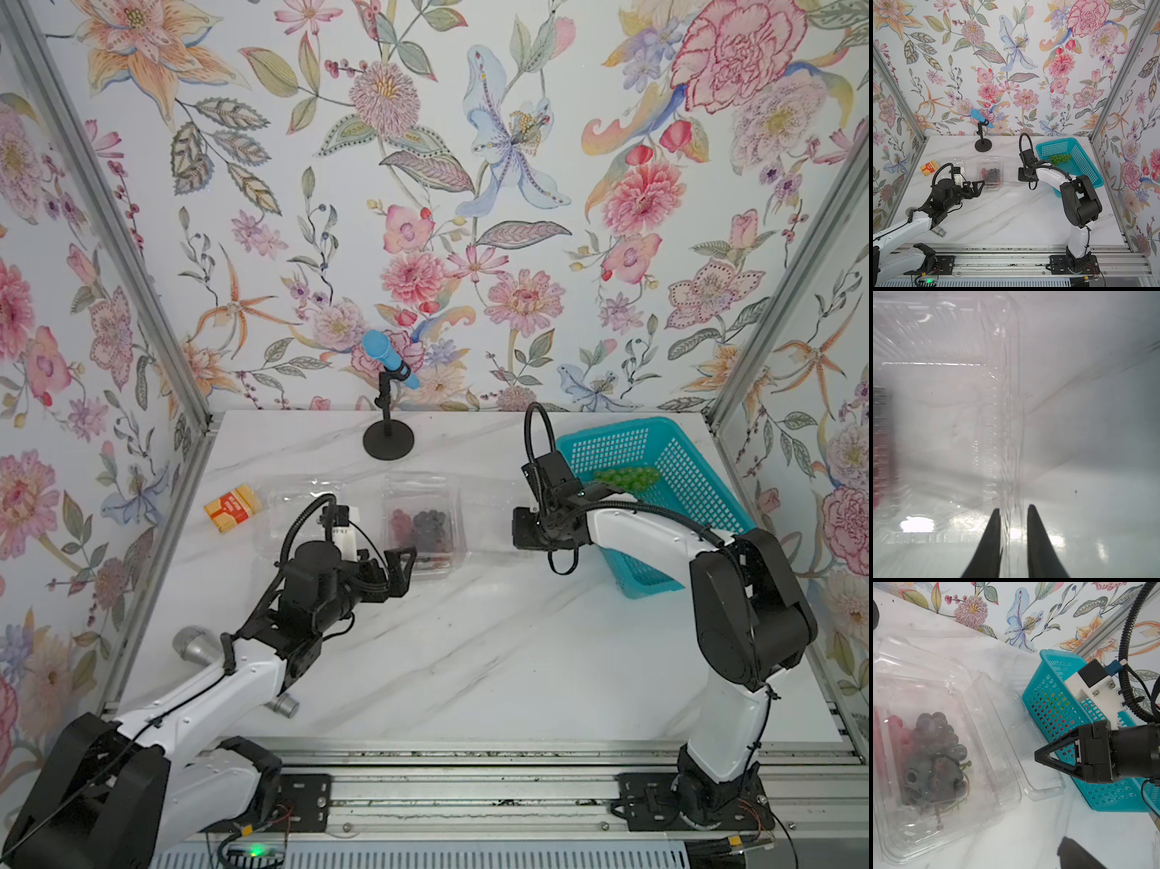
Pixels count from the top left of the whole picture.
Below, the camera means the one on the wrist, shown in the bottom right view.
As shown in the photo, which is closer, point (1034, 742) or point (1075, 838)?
point (1075, 838)

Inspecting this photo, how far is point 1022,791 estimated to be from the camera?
1.141 feet

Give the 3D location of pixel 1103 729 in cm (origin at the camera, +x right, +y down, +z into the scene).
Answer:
(9.0, 0.5, 26.0)

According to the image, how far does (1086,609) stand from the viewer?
0.708 m

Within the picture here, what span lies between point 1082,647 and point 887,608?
675mm

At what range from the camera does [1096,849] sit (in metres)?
0.403

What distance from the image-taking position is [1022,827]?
306mm

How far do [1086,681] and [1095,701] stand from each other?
0.027 m

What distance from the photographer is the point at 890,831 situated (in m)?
0.175

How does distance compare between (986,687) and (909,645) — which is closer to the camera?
(909,645)

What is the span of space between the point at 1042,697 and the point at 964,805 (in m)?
0.285

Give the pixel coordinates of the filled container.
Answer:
(941, 830)

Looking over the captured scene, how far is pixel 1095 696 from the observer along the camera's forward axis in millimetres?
301

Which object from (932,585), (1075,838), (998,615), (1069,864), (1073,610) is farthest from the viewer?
(1073,610)

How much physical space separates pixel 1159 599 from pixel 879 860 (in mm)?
906

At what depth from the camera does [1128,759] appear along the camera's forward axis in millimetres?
259

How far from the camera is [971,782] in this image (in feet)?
0.921

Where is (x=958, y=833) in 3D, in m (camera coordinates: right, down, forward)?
(-0.068, 0.121, 0.228)
